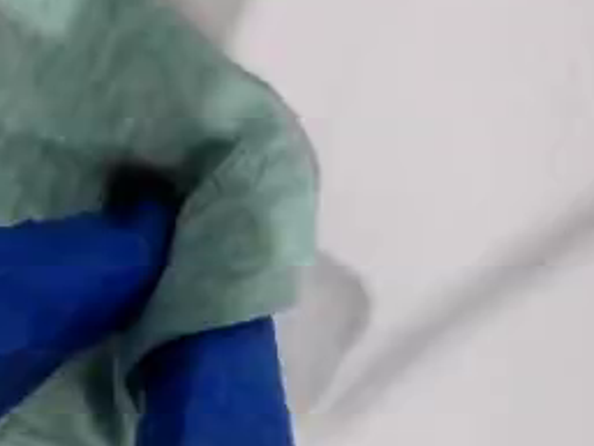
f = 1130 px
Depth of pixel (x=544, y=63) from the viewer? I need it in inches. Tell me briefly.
The camera is 8.2 inches from pixel (x=544, y=63).

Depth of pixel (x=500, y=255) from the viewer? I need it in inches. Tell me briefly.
The camera is 8.6 inches from pixel (x=500, y=255).

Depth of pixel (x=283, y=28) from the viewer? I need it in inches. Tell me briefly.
The camera is 8.5 inches from pixel (x=283, y=28).

